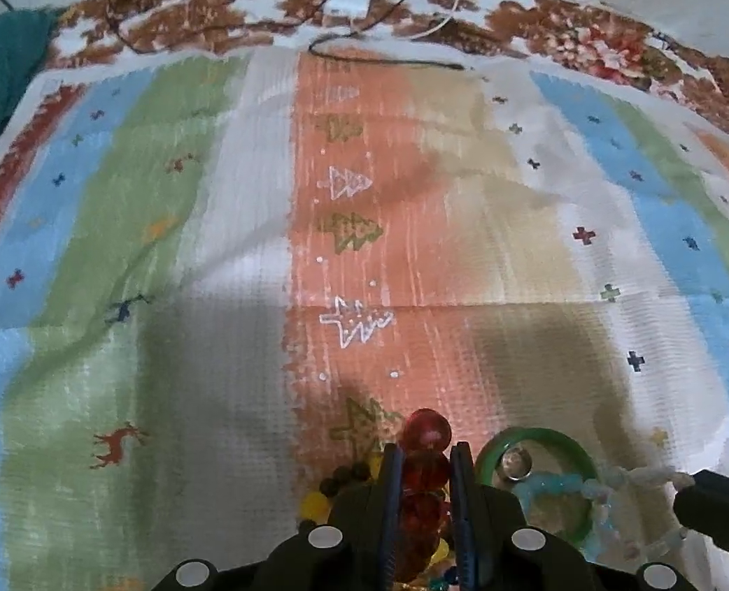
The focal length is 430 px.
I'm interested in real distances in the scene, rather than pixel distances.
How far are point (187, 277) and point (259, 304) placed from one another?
53mm

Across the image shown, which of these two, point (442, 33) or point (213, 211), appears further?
point (442, 33)

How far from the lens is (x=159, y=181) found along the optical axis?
0.321 metres

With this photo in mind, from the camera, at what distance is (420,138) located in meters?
0.382

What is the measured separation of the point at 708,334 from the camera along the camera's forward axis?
0.274 metres

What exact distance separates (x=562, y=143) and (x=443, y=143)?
147 millimetres

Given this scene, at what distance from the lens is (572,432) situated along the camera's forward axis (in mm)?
222

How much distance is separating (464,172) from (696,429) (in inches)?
11.01

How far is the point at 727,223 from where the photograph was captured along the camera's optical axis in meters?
0.390

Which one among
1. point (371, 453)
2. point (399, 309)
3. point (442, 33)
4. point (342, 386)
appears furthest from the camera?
point (442, 33)

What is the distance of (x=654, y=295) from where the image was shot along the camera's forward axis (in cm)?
29.1

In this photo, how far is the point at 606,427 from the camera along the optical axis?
0.225 meters

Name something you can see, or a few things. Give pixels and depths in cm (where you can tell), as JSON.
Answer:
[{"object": "striped cloth", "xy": [488, 242], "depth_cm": 30.5}, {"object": "red bead bracelet", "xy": [427, 474]}]

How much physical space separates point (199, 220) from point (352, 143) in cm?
15.0

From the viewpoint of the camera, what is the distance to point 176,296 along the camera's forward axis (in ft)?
0.802

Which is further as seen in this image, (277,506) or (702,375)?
(702,375)

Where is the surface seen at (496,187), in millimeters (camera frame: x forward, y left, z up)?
(350, -110, 95)

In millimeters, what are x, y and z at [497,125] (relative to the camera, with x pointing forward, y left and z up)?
(421, -135, 187)
